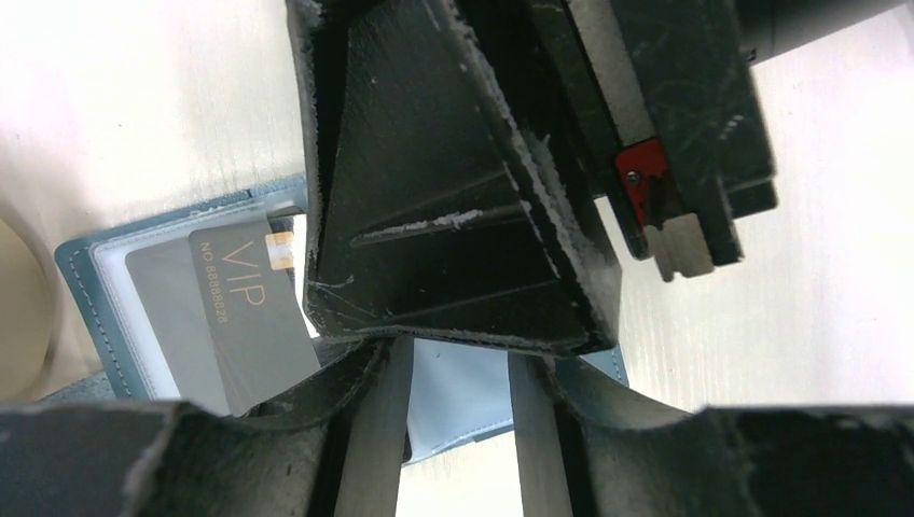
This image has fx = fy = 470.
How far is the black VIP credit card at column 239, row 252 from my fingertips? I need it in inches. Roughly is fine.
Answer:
approx. 3 inches
